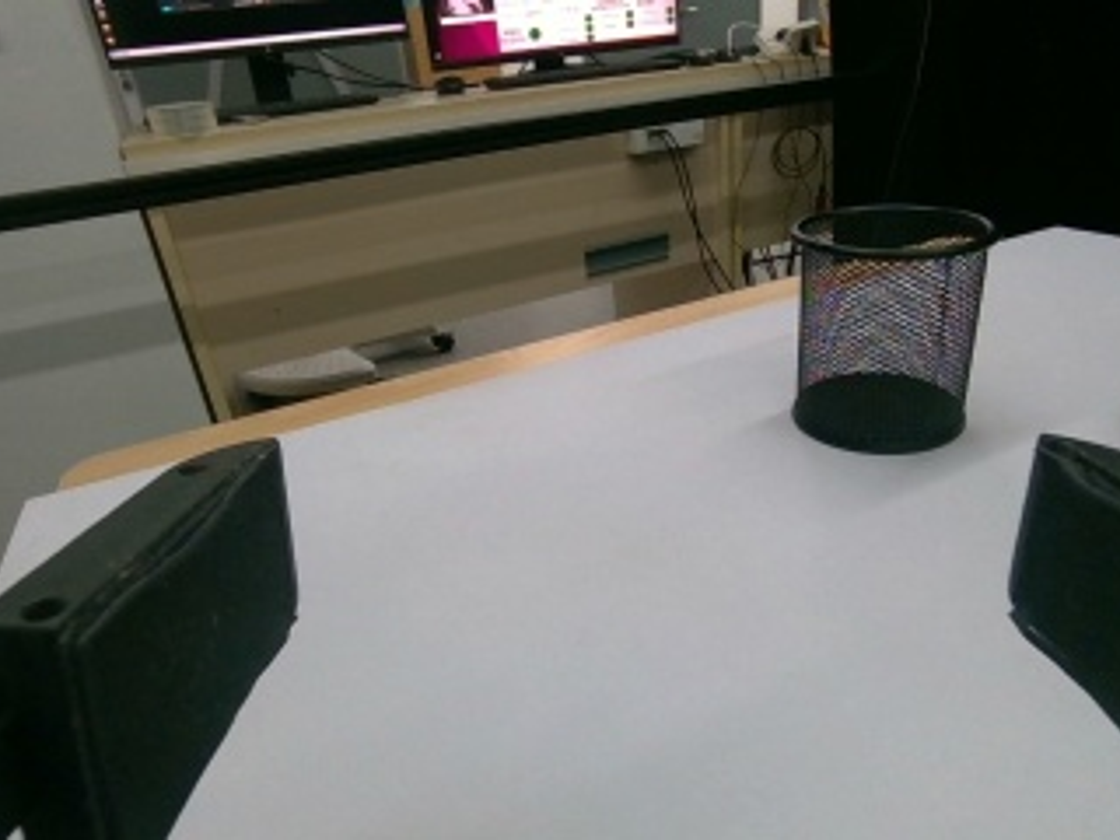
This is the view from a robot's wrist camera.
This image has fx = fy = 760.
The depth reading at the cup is 33.0 cm.
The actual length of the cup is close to 12.6 cm.
